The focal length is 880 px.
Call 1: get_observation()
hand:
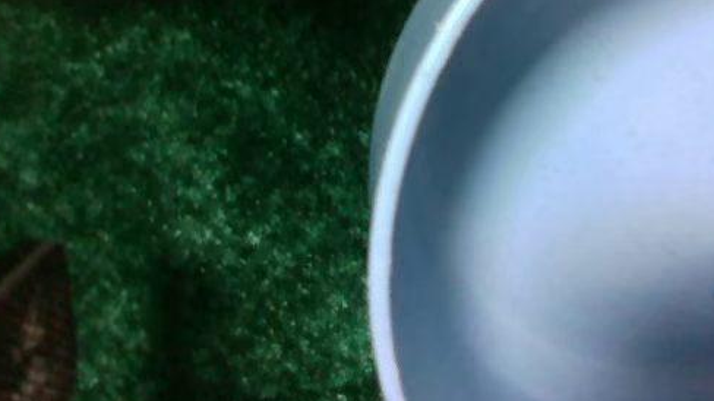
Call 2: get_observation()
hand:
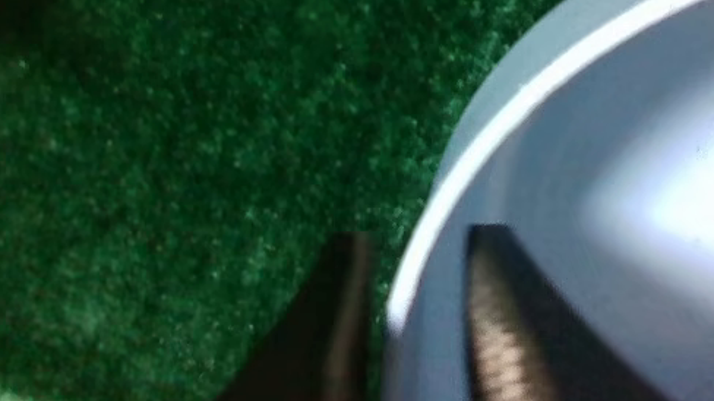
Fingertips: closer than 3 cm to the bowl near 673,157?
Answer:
No.
